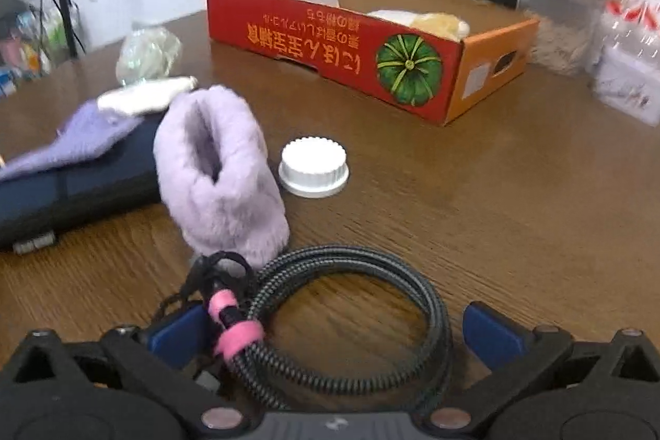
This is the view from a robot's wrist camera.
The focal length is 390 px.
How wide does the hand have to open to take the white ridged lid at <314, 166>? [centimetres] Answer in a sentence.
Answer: I'd say 4.0 centimetres.
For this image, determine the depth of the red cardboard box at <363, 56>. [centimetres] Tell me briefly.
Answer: Roughly 29.8 centimetres from the viewpoint.
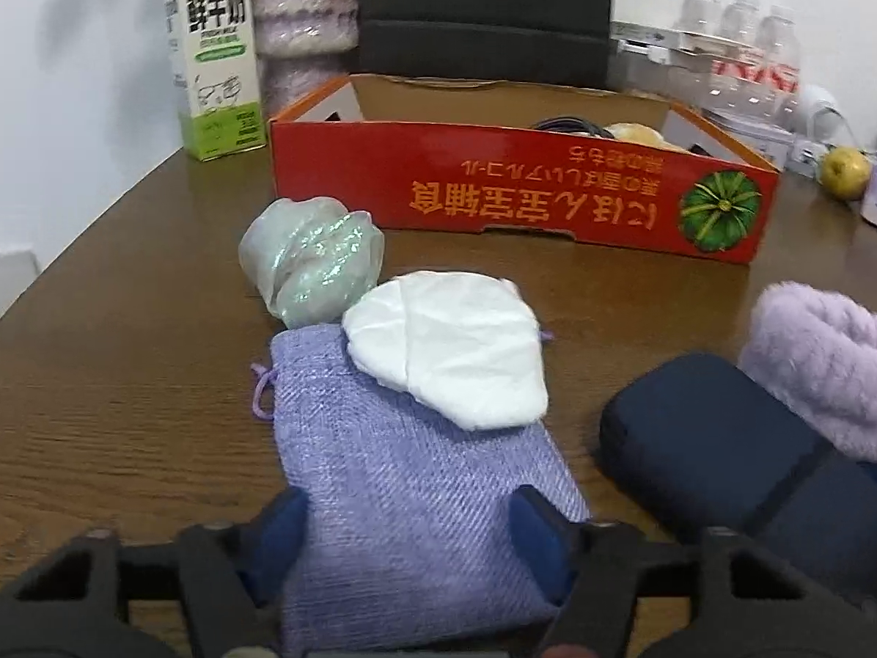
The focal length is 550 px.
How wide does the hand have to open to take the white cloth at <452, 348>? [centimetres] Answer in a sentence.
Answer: I'd say 6.9 centimetres.
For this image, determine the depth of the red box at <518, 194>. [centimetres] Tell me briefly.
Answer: Roughly 31.3 centimetres from the viewpoint.
